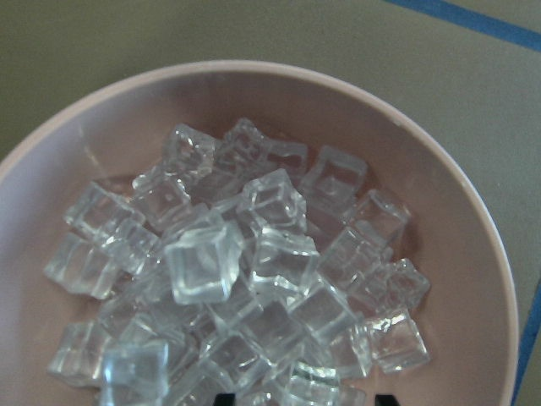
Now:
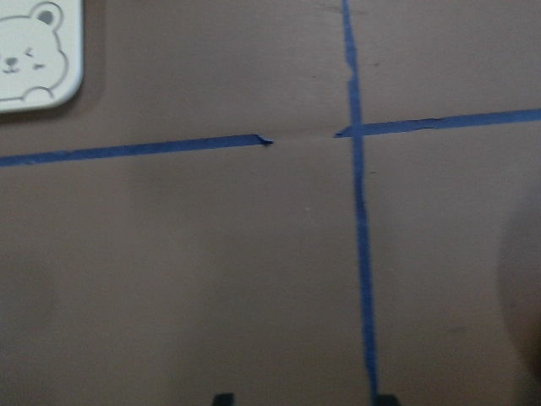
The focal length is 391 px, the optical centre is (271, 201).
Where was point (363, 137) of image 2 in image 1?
out of view
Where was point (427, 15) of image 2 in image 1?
out of view
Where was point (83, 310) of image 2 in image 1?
out of view
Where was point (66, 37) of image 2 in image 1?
out of view
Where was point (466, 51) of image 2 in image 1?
out of view
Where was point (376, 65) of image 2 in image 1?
out of view
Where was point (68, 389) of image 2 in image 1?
out of view
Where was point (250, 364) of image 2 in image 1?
out of view
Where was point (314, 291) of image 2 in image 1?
out of view
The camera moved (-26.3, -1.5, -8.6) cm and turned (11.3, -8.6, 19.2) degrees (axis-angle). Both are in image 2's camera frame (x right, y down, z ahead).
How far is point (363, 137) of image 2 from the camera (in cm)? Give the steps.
Match in image 1: out of view, so can't triangulate
Depth by eye ≈ 33.7 cm
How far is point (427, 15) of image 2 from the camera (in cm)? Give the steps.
Match in image 1: out of view, so can't triangulate
Depth by eye ≈ 34.4 cm
